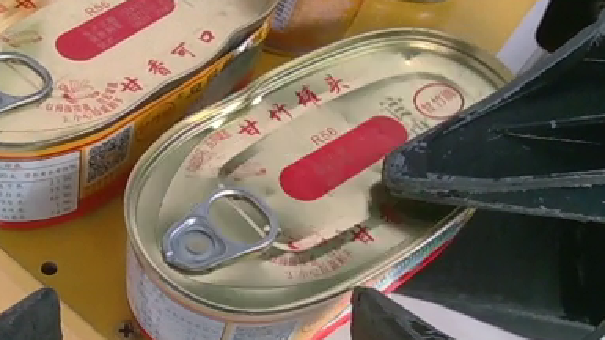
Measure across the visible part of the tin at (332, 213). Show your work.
Physical span: about 7.4 cm
Edge pixels: (248, 86), (384, 290)
Apparent span = sqrt((384 - 248)^2 + (290 - 86)^2) = 245 px
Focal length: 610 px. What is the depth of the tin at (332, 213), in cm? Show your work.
Depth = focal length * physical span / apparent span = 610 * 7.4 / 245 = 18.4 cm
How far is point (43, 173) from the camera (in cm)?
17.3
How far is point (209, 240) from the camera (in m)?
0.160
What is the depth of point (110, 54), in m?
0.194
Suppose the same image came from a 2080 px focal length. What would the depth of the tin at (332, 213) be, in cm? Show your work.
Depth = focal length * physical span / apparent span = 2080 * 7.4 / 245 = 62.8 cm
